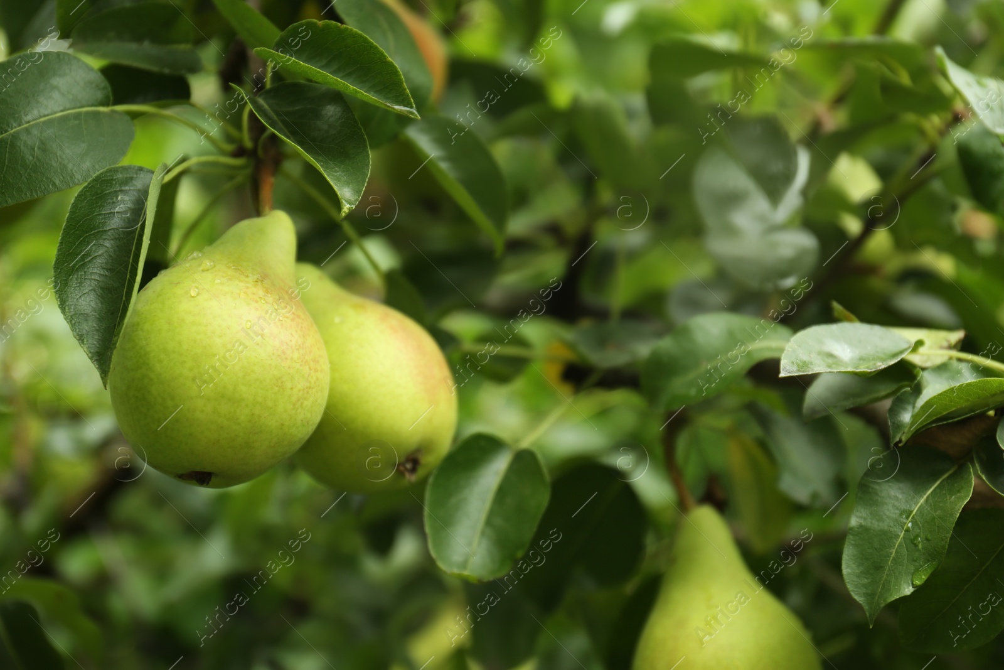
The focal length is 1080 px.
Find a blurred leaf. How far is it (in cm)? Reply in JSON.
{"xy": [105, 255], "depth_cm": 35.1}
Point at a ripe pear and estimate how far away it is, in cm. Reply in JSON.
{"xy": [221, 360], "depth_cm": 33.5}
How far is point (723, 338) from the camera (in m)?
0.42
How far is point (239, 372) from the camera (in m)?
0.34
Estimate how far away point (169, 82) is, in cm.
42.1
